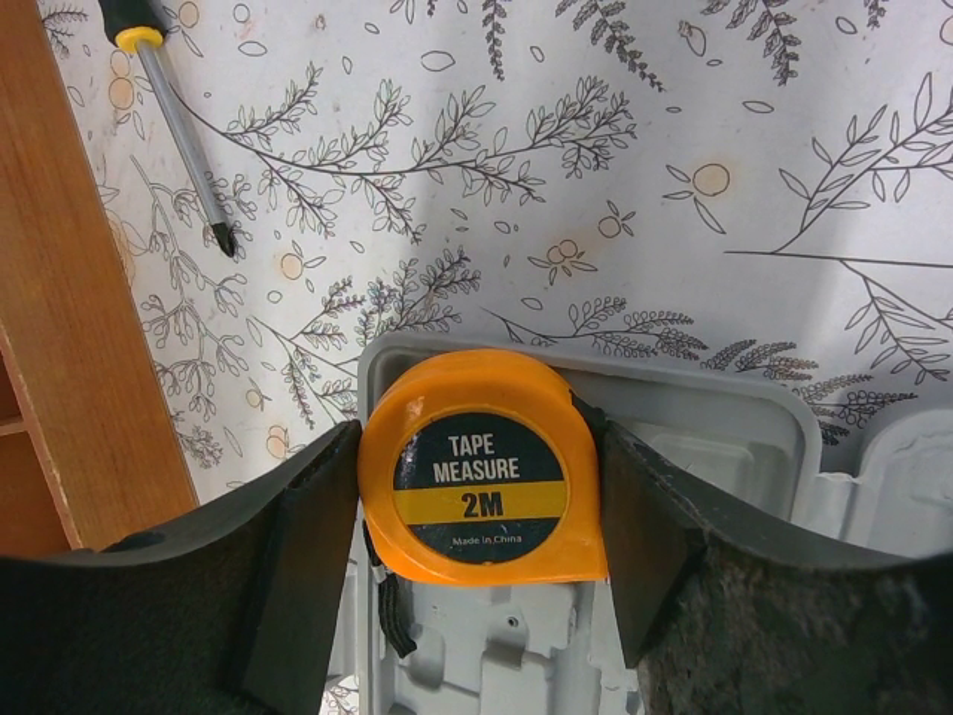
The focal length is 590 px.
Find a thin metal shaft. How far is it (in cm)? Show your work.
Pixel: (194, 157)
Opposite edges: (144, 41), (233, 253)
Size in pixels = √((233 - 144)² + (253 - 41)²) = 230 px
True size ≈ 7.5 cm
Distance from the camera = focal length × true size / size in pixels = 590 × 7.5 / 230 = 19.2 cm
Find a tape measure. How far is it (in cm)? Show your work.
Pixel: (478, 462)
Opposite edges: (360, 479), (596, 459)
Size in pixels = √((596 - 360)² + (479 - 459)²) = 237 px
True size ≈ 5.6 cm
Distance from the camera = focal length × true size / size in pixels = 590 × 5.6 / 237 = 13.9 cm
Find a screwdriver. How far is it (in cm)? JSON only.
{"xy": [134, 29], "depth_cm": 18.6}
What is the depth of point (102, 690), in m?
0.054
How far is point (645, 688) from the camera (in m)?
0.108
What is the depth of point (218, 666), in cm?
7.0
